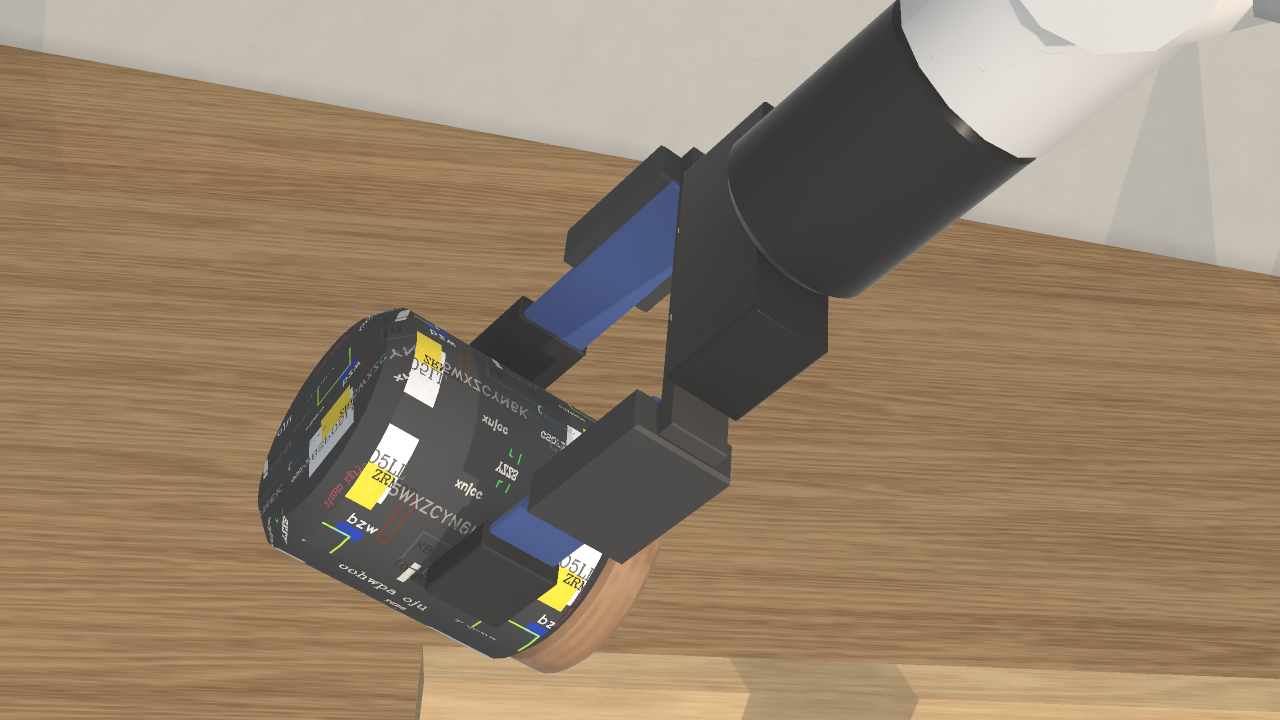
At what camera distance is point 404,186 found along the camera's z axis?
3.48 meters

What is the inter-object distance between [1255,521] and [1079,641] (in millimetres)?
488

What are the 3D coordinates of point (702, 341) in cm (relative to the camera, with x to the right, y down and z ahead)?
(1.6, -0.5, 48.2)

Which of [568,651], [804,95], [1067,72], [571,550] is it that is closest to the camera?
[1067,72]

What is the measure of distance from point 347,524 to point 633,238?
0.12 meters

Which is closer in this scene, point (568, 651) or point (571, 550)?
point (571, 550)

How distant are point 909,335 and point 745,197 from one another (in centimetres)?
283.6

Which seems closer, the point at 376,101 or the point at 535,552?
the point at 535,552

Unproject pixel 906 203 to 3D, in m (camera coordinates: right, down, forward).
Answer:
(0.064, -0.037, 0.462)

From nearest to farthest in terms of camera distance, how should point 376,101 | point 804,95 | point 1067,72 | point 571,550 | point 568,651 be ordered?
point 1067,72 → point 804,95 → point 571,550 → point 568,651 → point 376,101

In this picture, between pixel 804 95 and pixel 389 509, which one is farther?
pixel 389 509

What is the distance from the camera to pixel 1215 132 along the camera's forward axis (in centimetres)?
356.5

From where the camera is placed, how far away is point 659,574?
8.576 feet

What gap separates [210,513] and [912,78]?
2.25 m

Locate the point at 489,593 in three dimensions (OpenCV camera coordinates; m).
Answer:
(-0.042, 0.065, 0.542)

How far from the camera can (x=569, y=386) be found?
2985mm

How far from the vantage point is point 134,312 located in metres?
2.98

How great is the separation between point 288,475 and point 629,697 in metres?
0.20

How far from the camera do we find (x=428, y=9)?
11.828 ft

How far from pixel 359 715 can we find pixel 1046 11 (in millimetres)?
1984

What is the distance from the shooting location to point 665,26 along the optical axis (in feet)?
11.72

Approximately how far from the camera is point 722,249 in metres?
0.50

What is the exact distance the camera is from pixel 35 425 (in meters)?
2.69
